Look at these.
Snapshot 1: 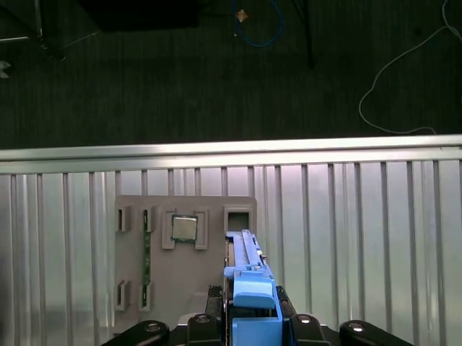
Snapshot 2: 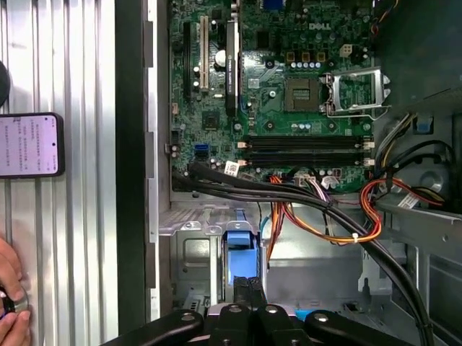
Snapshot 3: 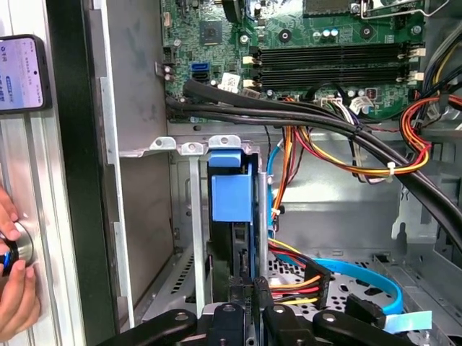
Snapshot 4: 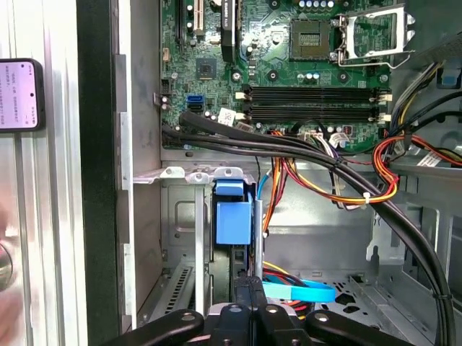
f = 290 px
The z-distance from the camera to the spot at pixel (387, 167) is 294 mm.
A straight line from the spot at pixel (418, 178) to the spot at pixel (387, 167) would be 38 mm long.
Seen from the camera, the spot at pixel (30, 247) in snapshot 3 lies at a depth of 355 mm.
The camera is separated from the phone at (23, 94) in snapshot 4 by 313 mm.
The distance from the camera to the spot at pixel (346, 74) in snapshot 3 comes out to 267 mm.
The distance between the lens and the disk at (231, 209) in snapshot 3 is 158 mm.
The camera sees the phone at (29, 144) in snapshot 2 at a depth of 347 mm.
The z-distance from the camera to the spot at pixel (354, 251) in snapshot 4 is 337 mm.
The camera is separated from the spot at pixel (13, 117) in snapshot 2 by 347 mm.
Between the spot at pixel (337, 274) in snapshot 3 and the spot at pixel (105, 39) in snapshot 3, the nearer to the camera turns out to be the spot at pixel (105, 39) in snapshot 3.
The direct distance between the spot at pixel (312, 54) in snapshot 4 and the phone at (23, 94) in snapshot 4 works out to 320 mm.
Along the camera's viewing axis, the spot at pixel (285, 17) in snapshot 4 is 301 mm out.
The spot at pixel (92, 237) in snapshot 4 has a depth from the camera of 160 mm.
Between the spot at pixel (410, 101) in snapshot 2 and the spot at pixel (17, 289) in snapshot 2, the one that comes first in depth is the spot at pixel (410, 101) in snapshot 2.
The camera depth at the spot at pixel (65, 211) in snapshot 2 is 361 mm.
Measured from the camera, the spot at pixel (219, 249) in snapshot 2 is 209 mm away.
